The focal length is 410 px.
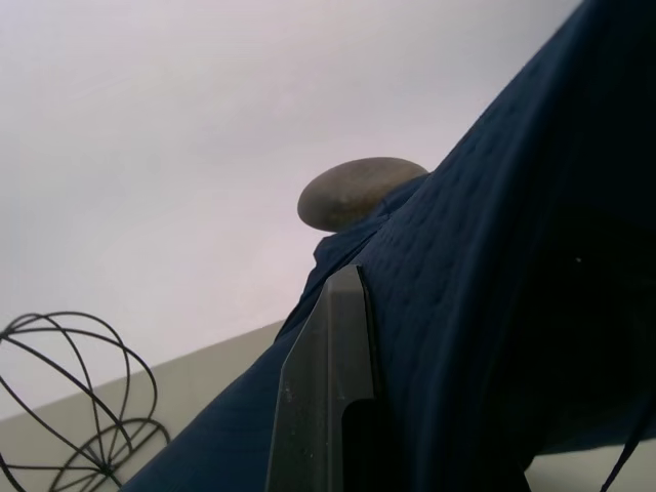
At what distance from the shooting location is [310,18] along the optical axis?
17.49 inches

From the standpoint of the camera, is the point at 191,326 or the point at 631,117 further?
the point at 191,326

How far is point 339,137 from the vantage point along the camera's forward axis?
51.1 centimetres

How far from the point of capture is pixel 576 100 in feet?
0.21

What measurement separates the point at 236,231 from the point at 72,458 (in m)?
0.32

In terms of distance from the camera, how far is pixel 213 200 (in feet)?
1.64

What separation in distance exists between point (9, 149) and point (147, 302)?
9.09 inches

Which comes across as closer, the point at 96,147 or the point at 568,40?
the point at 568,40

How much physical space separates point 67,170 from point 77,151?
2.7 centimetres

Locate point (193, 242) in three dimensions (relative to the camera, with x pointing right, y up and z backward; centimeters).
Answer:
(-17.2, 0.7, -51.5)

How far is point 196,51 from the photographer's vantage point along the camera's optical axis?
430 millimetres

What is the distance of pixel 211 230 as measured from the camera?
0.52m

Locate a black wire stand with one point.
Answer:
[73,400]

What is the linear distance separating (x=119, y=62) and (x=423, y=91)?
35.6 cm

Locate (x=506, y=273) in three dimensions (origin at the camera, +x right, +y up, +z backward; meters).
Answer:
(0.031, -0.004, -0.069)

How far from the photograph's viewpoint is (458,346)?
6.9cm

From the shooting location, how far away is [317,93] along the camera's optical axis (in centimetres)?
48.2

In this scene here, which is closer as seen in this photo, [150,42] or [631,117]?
[631,117]
